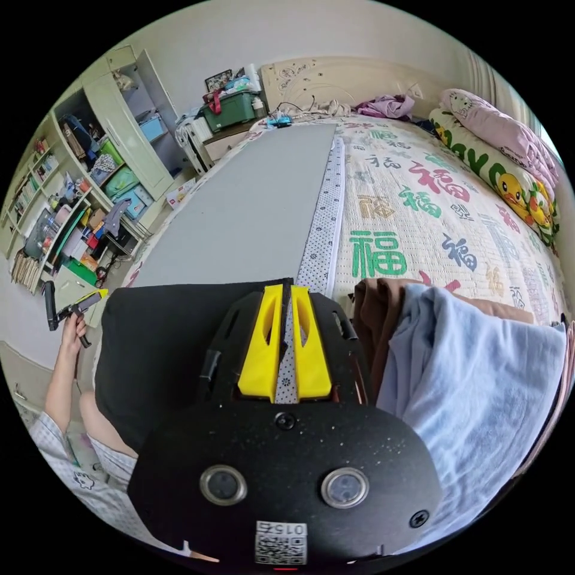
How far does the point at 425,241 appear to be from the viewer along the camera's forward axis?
28.8 cm

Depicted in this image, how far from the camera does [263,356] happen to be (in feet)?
0.235

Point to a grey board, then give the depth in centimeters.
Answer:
(240, 209), 46.0 centimeters

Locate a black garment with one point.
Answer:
(162, 335)

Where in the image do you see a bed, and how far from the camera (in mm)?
(419, 197), 348 mm

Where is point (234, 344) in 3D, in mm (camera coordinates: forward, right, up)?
(76, -24, -25)

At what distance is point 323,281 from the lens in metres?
0.306

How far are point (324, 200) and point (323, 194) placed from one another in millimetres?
30

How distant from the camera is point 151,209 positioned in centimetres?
187.3

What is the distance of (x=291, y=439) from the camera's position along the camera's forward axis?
0.129 feet

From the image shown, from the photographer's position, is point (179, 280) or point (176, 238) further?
point (176, 238)

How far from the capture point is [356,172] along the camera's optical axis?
1.482 feet

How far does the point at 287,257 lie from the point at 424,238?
1.039ft

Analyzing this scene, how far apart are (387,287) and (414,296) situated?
37 millimetres

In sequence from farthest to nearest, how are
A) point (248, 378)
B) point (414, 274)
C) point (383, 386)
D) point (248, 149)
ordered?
point (248, 149)
point (414, 274)
point (383, 386)
point (248, 378)

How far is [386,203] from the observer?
0.360 meters

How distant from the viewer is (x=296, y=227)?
0.378 meters

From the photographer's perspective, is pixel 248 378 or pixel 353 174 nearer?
pixel 248 378

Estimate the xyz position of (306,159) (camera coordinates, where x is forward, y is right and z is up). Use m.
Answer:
(0.553, 0.087, 0.528)

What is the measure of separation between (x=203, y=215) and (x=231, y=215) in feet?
0.415
